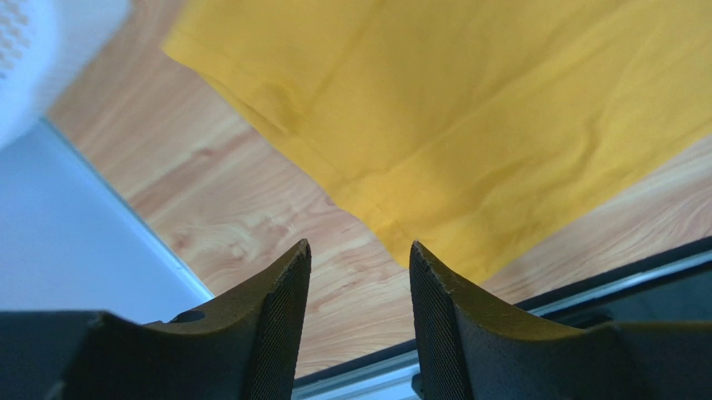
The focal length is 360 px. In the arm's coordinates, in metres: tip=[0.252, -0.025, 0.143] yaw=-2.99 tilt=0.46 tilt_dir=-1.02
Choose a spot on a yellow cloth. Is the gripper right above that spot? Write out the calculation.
Yellow cloth: at (473, 114)
Going straight down, the gripper lands at: (396, 148)
Gap right in the picture ≈ 0.053 m
Gap up in the picture ≈ 0.028 m
Picture right, in the arm's axes = (cos(yaw), sin(yaw)) = (cos(-2.99), sin(-2.99)) = (-0.989, -0.151)
Picture up, in the arm's axes = (-sin(yaw), cos(yaw)) = (0.151, -0.989)
Move = gap right × picture right + gap up × picture up = 0.053 × (-0.989, -0.151) + 0.028 × (0.151, -0.989) = (-0.048, -0.036) m
Goal = tip + move = (0.252, -0.025) + (-0.048, -0.036) = (0.204, -0.061) m
Length of the move = √((-0.048)² + (-0.036)²) = 0.060 m
Lined up (within 0.02 m)? 0.060 ≥ 0.02, so no
